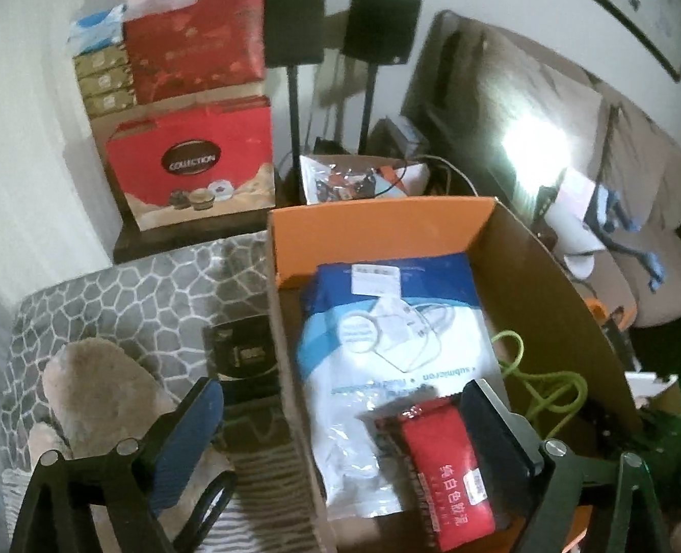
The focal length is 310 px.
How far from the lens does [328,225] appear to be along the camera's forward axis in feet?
0.888

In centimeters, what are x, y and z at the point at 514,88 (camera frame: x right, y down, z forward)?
(48.1, -53.4, 67.1)

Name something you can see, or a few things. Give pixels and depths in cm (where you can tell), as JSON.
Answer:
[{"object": "grey patterned cushion", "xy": [140, 298], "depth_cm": 29.0}, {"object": "green cord", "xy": [543, 385]}, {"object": "furry slipper", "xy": [94, 385], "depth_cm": 19.6}, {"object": "black case", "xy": [242, 349], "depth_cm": 23.7}, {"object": "open cardboard box", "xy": [374, 232], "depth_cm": 29.3}]

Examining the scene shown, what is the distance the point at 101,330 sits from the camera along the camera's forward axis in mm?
260

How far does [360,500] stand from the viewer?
0.161 m

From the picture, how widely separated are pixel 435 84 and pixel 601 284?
2.648ft

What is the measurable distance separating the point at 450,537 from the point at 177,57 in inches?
29.95

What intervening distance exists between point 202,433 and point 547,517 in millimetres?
98

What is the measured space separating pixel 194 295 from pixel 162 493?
26.6 centimetres

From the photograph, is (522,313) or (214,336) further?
(522,313)

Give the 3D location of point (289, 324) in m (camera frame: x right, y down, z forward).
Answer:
(-0.047, 0.044, 0.284)

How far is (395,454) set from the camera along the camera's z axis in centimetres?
18.3

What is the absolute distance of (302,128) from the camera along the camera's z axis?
3.323ft

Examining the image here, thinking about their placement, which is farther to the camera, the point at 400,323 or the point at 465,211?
the point at 465,211

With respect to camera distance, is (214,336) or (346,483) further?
(214,336)

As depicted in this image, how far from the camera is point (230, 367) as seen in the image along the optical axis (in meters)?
0.226

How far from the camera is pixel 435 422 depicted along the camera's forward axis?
0.175m

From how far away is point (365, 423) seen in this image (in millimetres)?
194
